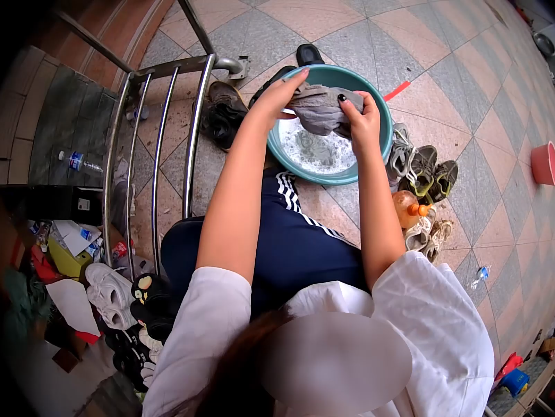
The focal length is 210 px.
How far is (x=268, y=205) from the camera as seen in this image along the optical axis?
367mm

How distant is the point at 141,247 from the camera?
0.80 m

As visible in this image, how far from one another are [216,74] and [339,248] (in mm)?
865

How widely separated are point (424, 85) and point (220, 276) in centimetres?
119.4

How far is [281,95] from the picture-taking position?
281 millimetres

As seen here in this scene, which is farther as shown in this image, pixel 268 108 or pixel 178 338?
pixel 268 108

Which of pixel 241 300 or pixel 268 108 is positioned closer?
pixel 241 300

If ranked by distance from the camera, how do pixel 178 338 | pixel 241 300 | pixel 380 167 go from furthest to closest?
pixel 380 167
pixel 241 300
pixel 178 338

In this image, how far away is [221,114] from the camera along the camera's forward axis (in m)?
0.69

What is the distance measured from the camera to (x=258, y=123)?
278mm

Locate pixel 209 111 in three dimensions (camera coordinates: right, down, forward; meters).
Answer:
(-0.258, -0.357, 0.705)

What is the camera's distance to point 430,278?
0.20 m

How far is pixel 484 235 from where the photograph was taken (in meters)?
0.78

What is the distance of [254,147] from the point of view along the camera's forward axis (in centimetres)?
27.8

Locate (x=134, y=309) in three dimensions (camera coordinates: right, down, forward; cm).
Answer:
(-47.6, 31.5, 51.9)

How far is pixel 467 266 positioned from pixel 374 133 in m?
1.09

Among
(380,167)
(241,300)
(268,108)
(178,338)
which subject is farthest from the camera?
(380,167)

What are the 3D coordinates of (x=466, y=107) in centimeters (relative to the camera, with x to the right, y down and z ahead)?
(107.0, -61.5, 75.6)

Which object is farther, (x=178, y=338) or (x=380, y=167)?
(x=380, y=167)

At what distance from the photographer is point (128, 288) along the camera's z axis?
54.1 centimetres

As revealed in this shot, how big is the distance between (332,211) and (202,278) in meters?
0.62

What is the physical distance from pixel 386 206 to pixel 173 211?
773 mm

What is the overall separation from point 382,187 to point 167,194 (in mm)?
781
